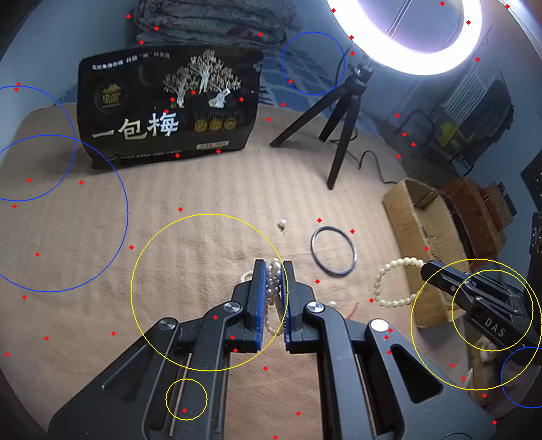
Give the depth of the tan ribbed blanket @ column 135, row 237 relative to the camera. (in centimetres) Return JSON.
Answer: {"value_cm": 18.8}
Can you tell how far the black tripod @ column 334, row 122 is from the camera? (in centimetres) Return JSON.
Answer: {"value_cm": 35.2}
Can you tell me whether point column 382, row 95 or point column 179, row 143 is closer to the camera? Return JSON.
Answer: {"value": "point column 179, row 143"}
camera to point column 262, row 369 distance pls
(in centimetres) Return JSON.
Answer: {"value_cm": 16.0}
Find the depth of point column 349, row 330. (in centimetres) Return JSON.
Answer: {"value_cm": 6.8}
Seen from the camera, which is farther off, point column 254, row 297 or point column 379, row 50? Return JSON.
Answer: {"value": "point column 379, row 50"}
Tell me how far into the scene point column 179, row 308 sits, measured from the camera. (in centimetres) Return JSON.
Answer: {"value_cm": 16.9}
